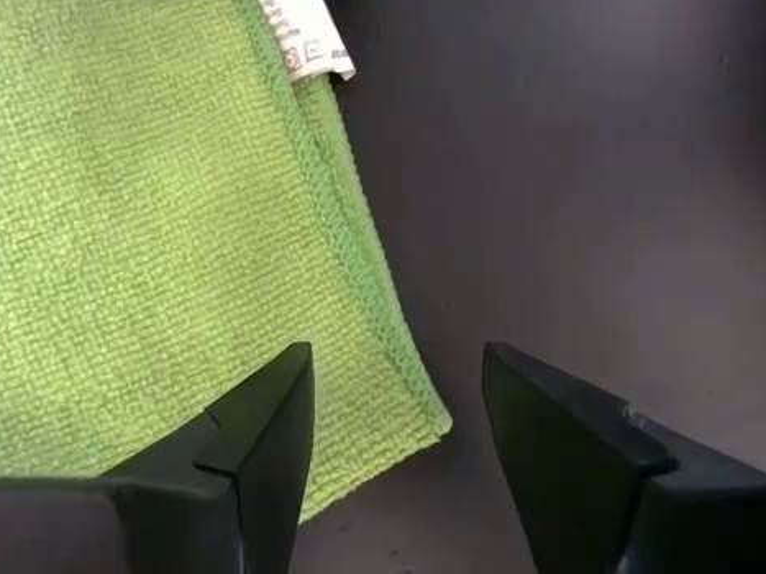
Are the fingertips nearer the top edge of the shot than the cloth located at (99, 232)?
No.

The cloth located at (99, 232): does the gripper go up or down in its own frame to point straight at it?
Up.

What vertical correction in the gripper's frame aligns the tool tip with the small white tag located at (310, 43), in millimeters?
Up 67 mm.

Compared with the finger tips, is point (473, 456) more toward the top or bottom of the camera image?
Bottom.

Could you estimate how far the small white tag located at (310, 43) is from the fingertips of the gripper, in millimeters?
Roughly 85 mm.

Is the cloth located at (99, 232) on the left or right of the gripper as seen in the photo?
Left.

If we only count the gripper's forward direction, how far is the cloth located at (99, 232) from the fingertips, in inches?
Roughly 0.9 in.

